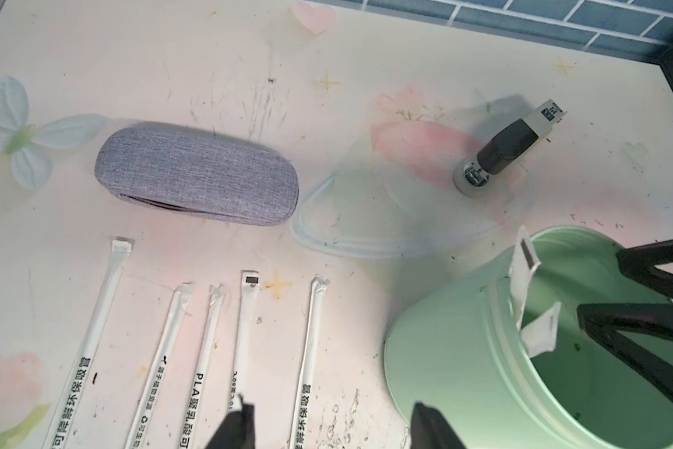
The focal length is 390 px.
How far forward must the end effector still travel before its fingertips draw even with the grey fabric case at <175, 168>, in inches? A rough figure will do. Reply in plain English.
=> For the fingertips to be even with the grey fabric case at <175, 168>, the arm must advance 9 in.
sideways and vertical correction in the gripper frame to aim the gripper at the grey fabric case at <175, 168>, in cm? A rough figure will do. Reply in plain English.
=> To line the gripper up with the grey fabric case at <175, 168> in its own frame, it should move 12 cm left and 4 cm down.
